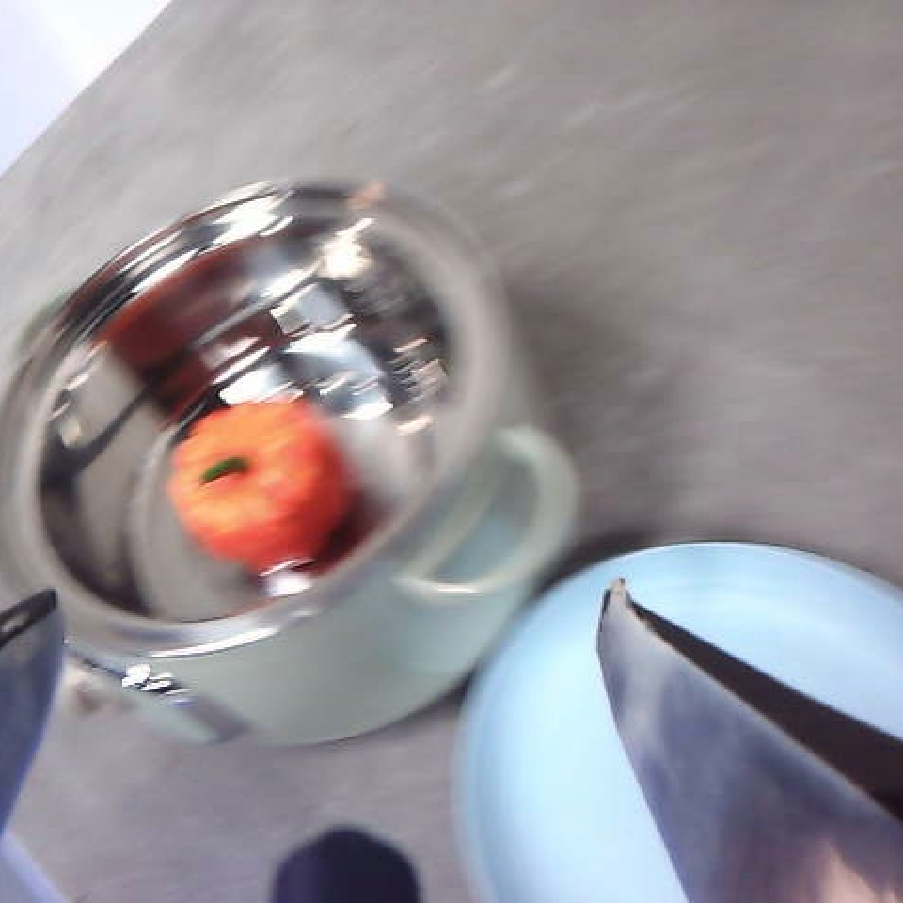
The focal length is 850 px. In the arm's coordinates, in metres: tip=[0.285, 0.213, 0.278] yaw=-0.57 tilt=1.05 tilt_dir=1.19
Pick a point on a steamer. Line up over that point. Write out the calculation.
Steamer: pixel (283, 680)
Spot straight below the gripper: below the image
Error right in the image ≈ -0.073 m
Error up in the image ≈ 0.062 m
Image right, in the arm's axes = (cos(yaw), sin(yaw)) = (cos(-0.57), sin(-0.57)) = (0.842, -0.540)
Image up, in the arm's axes = (-sin(yaw), cos(yaw)) = (0.540, 0.842)
Move = error right * image right + error up * image up = -0.073 * (0.842, -0.540) + 0.062 * (0.540, 0.842) = (-0.028, 0.092) m
Target = tip + move = (0.285, 0.213) + (-0.028, 0.092) = (0.257, 0.305) m
Distance to move = sqrt((-0.028)^2 + 0.092^2) = 0.096 m
Lined up before the move (within 0.02 m)? 0.096 >= 0.02, so no
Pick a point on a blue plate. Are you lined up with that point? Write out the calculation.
Blue plate: pixel (601, 755)
Spot straight below the gripper: below the image
Error right in the image ≈ 0.033 m
Error up in the image ≈ 0.053 m
Image right, in the arm's axes = (cos(yaw), sin(yaw)) = (cos(-0.57), sin(-0.57)) = (0.842, -0.540)
Image up, in the arm's axes = (-sin(yaw), cos(yaw)) = (0.540, 0.842)
Move = error right * image right + error up * image up = 0.033 * (0.842, -0.540) + 0.053 * (0.540, 0.842) = (0.056, 0.027) m
Target = tip + move = (0.285, 0.213) + (0.056, 0.027) = (0.341, 0.240) m
Distance to move = sqrt(0.056^2 + 0.027^2) = 0.062 m
Lined up (within 0.02 m)? 0.062 >= 0.02, so no
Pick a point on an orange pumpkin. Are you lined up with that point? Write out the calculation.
Orange pumpkin: pixel (264, 480)
Spot straight below the gripper: below the image
Error right in the image ≈ -0.082 m
Error up in the image ≈ 0.148 m
Image right, in the arm's axes = (cos(yaw), sin(yaw)) = (cos(-0.57), sin(-0.57)) = (0.842, -0.540)
Image up, in the arm's axes = (-sin(yaw), cos(yaw)) = (0.540, 0.842)
Move = error right * image right + error up * image up = -0.082 * (0.842, -0.540) + 0.148 * (0.540, 0.842) = (0.011, 0.169) m
Target = tip + move = (0.285, 0.213) + (0.011, 0.169) = (0.296, 0.382) m
Distance to move = sqrt(0.011^2 + 0.169^2) = 0.169 m
Lined up (within 0.02 m)? 0.169 >= 0.02, so no
